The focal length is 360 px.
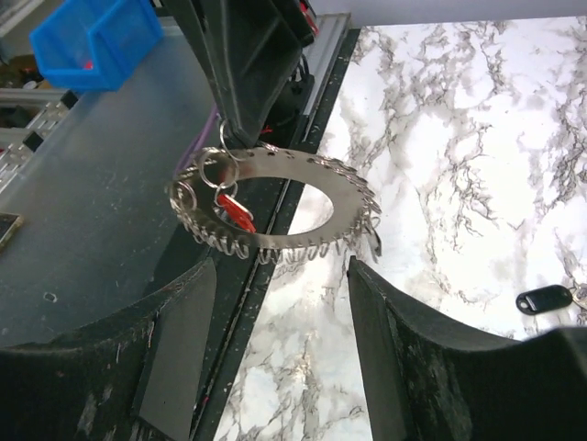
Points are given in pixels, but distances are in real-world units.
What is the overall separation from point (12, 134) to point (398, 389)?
832mm

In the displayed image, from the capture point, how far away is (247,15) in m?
0.201

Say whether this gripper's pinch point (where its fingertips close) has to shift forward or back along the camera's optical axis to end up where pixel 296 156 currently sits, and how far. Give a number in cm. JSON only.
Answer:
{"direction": "forward", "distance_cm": 4.9}

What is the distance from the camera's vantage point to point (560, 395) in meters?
0.036

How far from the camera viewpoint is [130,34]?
2.342ft

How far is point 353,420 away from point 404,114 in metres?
0.396

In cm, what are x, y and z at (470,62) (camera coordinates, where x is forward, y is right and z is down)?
(53.9, 26.5, -24.1)

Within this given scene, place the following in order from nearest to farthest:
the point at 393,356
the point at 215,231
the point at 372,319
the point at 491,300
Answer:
the point at 393,356 → the point at 372,319 → the point at 215,231 → the point at 491,300

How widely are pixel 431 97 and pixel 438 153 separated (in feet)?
0.359

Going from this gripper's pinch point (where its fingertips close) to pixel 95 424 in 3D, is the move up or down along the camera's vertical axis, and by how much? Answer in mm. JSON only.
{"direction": "down", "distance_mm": 17}

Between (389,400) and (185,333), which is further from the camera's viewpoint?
(185,333)

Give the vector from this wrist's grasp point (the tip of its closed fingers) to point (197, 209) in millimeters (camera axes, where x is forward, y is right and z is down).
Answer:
(38, -45, -27)

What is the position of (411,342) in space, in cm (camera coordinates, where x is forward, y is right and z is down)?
(7.1, 2.3, 2.4)

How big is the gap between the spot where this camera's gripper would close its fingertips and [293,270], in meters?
0.269

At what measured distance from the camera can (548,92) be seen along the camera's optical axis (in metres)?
0.476

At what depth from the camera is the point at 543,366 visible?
3.8 centimetres

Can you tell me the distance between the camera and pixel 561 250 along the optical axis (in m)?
0.360

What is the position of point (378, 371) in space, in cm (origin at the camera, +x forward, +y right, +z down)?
(9.8, 2.2, 4.1)

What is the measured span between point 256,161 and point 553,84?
1.604 feet

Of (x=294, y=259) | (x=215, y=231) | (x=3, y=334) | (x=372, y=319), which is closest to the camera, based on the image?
(x=372, y=319)

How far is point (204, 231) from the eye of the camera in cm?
18.3

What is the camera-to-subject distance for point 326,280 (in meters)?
0.399

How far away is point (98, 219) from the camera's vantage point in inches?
20.81

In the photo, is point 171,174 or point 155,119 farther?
point 155,119

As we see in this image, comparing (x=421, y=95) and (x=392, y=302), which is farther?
(x=421, y=95)

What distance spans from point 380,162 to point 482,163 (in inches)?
4.87

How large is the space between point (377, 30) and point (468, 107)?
251 millimetres
